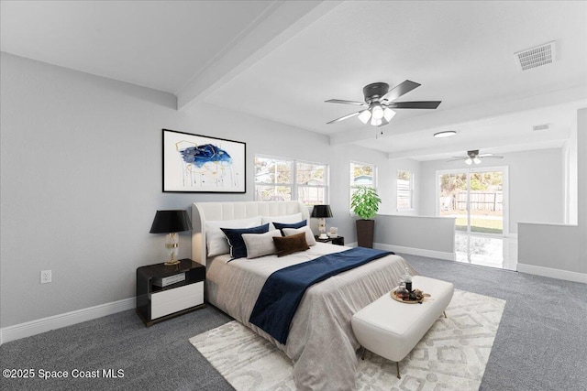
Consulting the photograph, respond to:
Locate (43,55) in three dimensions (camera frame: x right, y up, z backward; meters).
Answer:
(-2.38, 1.34, -2.49)

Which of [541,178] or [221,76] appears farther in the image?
[541,178]

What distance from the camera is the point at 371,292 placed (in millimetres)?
2467

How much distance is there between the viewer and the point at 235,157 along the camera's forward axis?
402 centimetres

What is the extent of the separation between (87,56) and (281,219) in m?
2.94

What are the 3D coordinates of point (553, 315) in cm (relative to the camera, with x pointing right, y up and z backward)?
(284, -131, -285)

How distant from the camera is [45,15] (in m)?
1.97

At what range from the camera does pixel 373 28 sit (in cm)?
211

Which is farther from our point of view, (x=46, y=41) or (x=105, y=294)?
(x=105, y=294)

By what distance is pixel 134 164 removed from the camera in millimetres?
3115

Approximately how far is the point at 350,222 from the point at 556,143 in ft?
17.0

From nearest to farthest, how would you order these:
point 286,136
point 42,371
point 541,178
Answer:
1. point 42,371
2. point 286,136
3. point 541,178

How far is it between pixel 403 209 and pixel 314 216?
4.71 metres

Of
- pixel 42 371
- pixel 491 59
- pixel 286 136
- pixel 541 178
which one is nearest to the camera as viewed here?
pixel 42 371

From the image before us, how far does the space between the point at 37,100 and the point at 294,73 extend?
2591 mm

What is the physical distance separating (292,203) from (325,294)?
8.80 ft

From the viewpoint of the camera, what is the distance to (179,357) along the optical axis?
7.07 ft

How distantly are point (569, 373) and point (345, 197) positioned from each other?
4388mm

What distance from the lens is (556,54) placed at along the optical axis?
8.16ft

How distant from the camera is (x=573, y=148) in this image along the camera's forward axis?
14.0 ft

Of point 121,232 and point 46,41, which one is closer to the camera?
point 46,41

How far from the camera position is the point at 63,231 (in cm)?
270

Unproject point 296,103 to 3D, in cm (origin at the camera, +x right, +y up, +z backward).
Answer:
(5, 134, -382)
